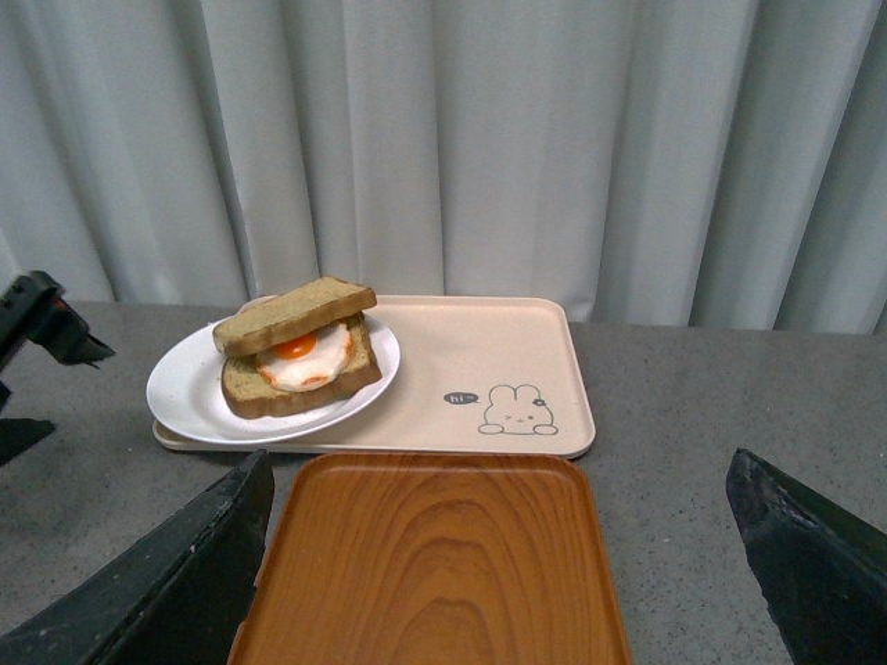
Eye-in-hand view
Where would you grab the fried egg @ (309,360), its right or left side, to pull it in toward the middle of the image?
Answer: right
Turned upside down by a half turn, would the image show the plate @ (183,391) in its left half?
Answer: no
